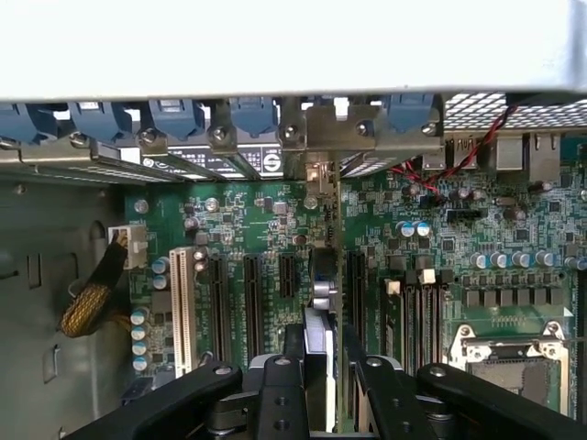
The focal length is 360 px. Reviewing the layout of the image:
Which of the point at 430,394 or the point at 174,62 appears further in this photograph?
the point at 430,394

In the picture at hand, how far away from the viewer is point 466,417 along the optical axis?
9.1 cm

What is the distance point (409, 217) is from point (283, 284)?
8.5cm

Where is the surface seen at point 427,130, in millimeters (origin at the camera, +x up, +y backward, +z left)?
(28, -106, -40)

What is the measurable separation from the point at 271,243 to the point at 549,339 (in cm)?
18.1

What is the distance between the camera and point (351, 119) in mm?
105

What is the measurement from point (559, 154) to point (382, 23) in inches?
6.96

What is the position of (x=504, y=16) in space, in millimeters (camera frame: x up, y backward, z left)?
(37, -63, -38)

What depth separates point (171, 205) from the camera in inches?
8.44

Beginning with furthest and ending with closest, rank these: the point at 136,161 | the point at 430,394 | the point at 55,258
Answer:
the point at 55,258 > the point at 136,161 > the point at 430,394

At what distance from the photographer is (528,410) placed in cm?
8.2

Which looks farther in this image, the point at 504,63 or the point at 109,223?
the point at 109,223

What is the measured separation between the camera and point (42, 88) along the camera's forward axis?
60 mm

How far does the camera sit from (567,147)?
0.210m

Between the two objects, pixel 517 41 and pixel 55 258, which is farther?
pixel 55 258

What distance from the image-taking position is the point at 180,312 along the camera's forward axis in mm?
207

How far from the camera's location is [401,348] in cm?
21.9

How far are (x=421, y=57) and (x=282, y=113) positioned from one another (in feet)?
0.155

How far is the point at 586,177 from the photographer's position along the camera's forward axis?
0.717 ft

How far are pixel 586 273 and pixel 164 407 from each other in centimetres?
25.1

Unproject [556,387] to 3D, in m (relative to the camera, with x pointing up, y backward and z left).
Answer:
(-0.102, -0.223, -0.165)

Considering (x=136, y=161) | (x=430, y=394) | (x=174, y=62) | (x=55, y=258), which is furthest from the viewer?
(x=55, y=258)

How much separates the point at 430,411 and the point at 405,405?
0.019 m
